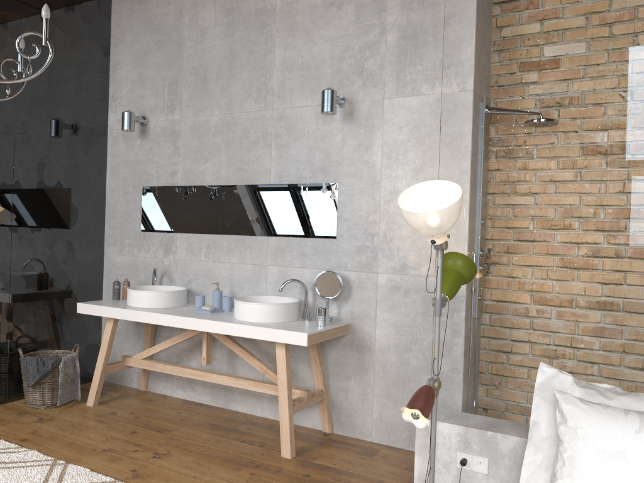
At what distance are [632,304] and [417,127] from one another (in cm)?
167

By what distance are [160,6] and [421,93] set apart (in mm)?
2441

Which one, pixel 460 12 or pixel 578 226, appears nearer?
pixel 578 226

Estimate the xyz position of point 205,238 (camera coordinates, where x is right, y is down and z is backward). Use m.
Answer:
(-0.90, -0.03, -4.33)

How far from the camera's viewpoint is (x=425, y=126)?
348cm

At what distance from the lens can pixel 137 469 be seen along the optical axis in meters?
3.09

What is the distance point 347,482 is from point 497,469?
909 millimetres

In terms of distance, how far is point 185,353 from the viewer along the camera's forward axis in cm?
442

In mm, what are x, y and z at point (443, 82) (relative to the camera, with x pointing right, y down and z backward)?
(606, -791, -2778)

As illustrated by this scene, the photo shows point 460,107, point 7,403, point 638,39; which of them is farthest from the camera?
point 7,403

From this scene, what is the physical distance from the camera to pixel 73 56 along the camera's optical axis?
4556 millimetres

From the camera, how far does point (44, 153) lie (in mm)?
4360

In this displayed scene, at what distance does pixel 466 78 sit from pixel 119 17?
135 inches

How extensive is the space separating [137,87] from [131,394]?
2.54 metres

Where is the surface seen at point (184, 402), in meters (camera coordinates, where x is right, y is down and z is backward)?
(-1.07, 1.25, -4.34)

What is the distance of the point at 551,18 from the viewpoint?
254 centimetres

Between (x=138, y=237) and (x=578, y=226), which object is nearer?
(x=578, y=226)

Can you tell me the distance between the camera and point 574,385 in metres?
2.23

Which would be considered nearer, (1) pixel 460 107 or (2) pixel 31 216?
(1) pixel 460 107

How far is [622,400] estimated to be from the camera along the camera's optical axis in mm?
2115

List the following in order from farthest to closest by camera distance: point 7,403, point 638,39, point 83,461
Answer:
1. point 7,403
2. point 83,461
3. point 638,39

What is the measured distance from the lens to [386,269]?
360 centimetres

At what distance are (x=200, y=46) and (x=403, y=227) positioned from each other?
2.21 metres
